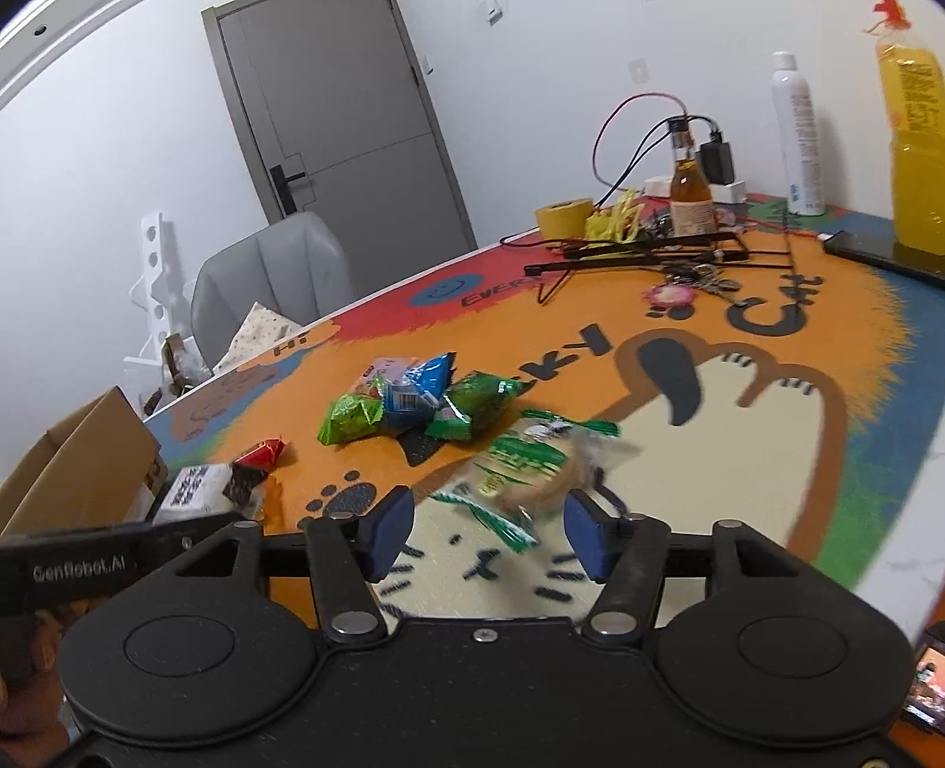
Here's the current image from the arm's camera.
After a horizontal flip of this frame, like a selfie preview, where would the red packet at (x=264, y=454) appear: left or right?
1. right
2. left
Answer:
1. right
Say someone nudges the red packet at (x=264, y=454) straight away from the middle of the picture. Would it slide left or right?
1. right
2. left
Answer:
2. left
